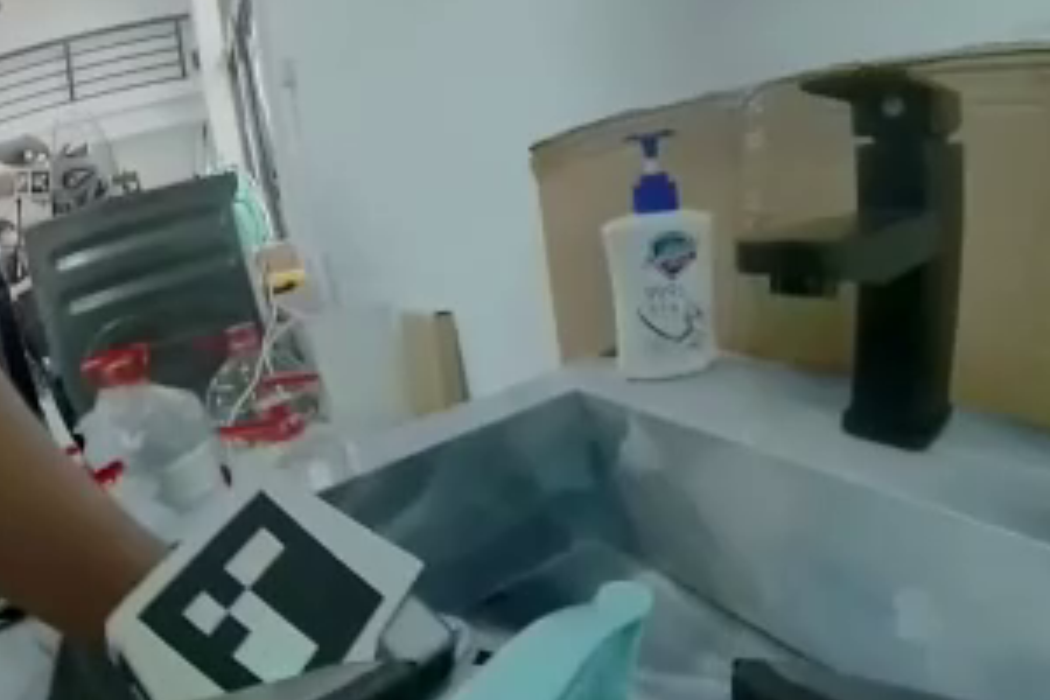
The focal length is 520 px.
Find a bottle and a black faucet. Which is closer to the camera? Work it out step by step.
Bottle: at (659, 246), depth ≈ 34.5 cm
Black faucet: at (901, 246), depth ≈ 17.9 cm
Compare the depths: 17.9 < 34.5
Closer to the camera: black faucet
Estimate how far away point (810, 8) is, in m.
0.301
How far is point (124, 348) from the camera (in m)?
0.936
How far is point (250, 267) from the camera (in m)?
1.093
